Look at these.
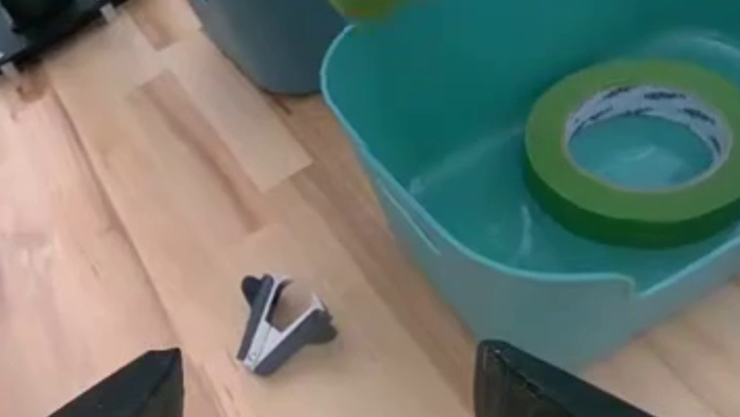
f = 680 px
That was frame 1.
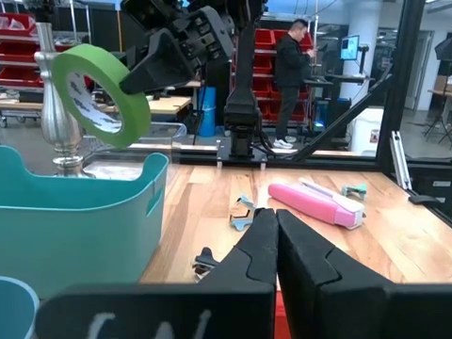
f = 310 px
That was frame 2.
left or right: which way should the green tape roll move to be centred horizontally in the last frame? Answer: right
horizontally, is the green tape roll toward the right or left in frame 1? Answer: right
